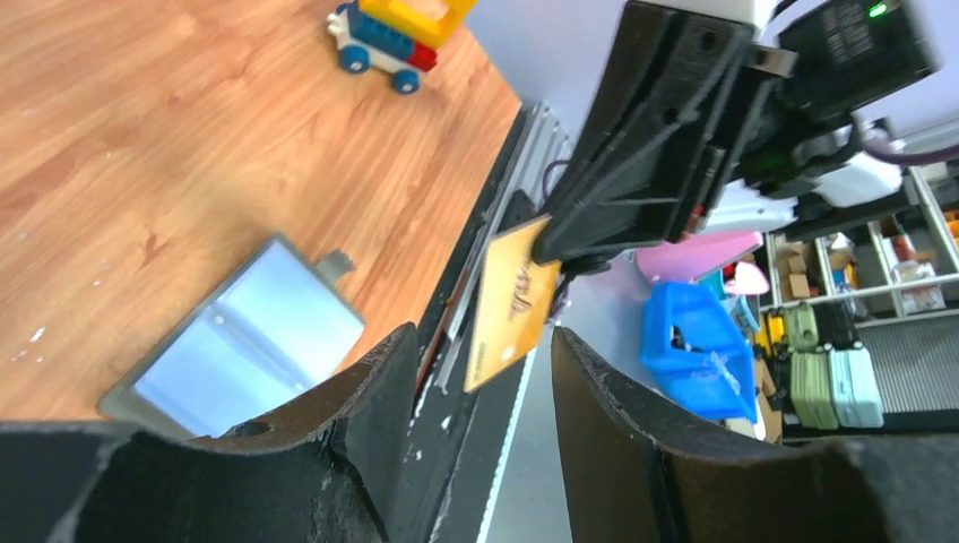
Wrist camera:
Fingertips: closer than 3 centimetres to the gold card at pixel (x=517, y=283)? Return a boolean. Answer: False
